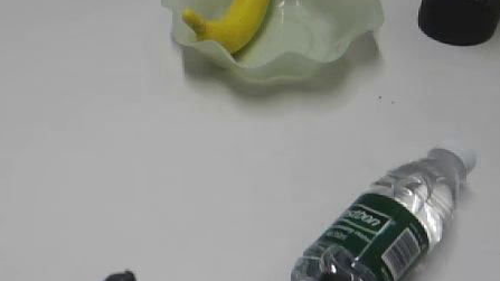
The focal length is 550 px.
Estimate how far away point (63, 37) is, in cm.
60.1
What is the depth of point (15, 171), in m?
0.477
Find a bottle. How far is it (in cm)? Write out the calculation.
Location: (392, 230)
Edge pixels: (356, 199), (420, 263)
Size in pixels = sqrt((420 - 356)**2 + (263 - 199)**2) = 91 px
Physical size ~ 5.8 cm
Distance from the camera = focal length * physical size / size in pixels = 550 * 5.8 / 91 = 35.1 cm
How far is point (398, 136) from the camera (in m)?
0.481
